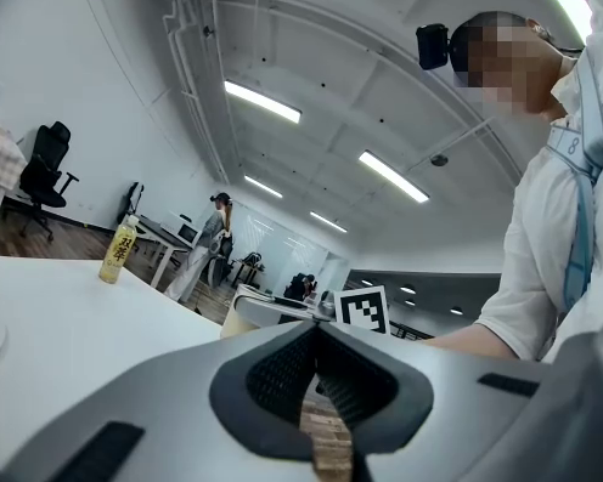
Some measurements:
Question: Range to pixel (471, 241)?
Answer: 91.6 inches

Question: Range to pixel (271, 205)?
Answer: 220.9 inches

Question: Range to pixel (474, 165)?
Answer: 78.3 inches

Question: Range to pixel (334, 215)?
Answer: 230.2 inches

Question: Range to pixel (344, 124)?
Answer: 106.8 inches

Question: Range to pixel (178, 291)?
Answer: 79.2 inches

